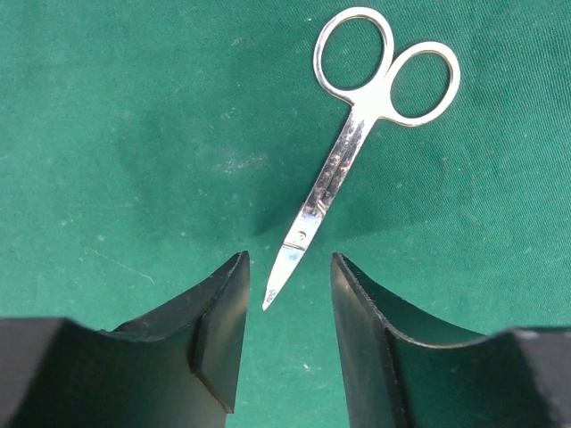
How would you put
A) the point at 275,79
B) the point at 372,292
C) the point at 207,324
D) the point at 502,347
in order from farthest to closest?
the point at 275,79 > the point at 372,292 > the point at 207,324 > the point at 502,347

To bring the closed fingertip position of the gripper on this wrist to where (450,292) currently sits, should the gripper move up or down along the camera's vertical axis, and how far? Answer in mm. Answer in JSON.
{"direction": "down", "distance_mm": 20}

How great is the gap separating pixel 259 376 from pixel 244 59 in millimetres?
185

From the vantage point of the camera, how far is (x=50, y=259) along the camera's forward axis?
172mm

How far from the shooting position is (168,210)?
0.511 ft

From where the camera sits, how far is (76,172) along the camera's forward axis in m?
0.146

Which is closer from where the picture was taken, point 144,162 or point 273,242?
point 144,162

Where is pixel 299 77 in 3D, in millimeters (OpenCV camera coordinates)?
(2, -51, 125)

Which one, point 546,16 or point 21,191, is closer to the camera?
point 546,16

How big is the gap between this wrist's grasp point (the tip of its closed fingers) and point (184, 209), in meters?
0.052

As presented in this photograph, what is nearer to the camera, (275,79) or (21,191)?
(275,79)

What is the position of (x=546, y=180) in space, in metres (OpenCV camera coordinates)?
(0.106, -0.016, 0.145)

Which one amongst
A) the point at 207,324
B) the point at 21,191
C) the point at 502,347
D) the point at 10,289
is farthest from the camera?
the point at 10,289

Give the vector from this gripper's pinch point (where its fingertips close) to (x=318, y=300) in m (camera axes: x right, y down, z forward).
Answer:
(0.015, 0.025, 0.035)

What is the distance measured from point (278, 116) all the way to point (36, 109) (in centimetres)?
9.2

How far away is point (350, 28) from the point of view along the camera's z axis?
11.6cm

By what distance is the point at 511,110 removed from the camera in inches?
5.11

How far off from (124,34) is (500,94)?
5.29 inches

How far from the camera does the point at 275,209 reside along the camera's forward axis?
0.508ft

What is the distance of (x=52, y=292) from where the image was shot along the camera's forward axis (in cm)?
18.4

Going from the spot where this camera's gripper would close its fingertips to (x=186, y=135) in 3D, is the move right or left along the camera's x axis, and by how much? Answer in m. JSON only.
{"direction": "left", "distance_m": 0.040}

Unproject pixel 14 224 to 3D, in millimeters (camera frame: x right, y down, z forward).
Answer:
(-129, 2, 161)

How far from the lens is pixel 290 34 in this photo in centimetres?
11.7

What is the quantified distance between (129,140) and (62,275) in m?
0.089

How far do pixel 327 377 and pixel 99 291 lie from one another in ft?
0.472

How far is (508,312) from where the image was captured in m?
0.188

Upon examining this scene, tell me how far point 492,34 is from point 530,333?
11.9cm
